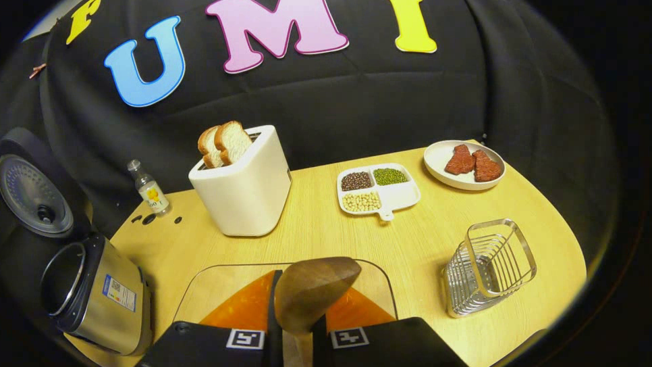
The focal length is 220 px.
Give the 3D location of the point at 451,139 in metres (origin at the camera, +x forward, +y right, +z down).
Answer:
(0.748, 0.510, -0.191)

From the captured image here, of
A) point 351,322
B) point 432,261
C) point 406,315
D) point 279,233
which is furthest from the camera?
point 279,233

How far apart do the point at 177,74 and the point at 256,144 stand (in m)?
0.391

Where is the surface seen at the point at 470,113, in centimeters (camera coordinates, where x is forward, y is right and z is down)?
(69.9, 61.1, -31.1)

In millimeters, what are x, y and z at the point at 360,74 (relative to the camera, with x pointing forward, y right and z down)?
(555, 113, -356)

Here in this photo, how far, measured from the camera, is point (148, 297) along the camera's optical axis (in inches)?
9.04

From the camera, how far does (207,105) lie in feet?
1.671

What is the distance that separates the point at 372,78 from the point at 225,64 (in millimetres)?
427

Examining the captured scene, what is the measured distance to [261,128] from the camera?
0.451 m

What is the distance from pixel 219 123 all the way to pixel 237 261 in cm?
44.2

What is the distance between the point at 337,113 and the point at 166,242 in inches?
24.51

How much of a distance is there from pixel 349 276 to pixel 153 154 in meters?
0.748

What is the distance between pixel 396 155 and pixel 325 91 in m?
0.280

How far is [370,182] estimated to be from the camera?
0.464 metres

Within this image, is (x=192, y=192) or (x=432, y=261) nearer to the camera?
(x=432, y=261)

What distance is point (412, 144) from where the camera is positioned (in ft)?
2.361

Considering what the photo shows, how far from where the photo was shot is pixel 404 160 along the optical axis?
0.525m

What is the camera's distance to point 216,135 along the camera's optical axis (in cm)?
30.9

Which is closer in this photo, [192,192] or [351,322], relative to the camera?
[351,322]

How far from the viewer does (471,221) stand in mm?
313

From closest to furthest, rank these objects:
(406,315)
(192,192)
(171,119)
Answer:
(406,315), (171,119), (192,192)

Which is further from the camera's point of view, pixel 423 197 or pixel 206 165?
pixel 423 197

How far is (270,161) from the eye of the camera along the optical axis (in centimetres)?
40.8
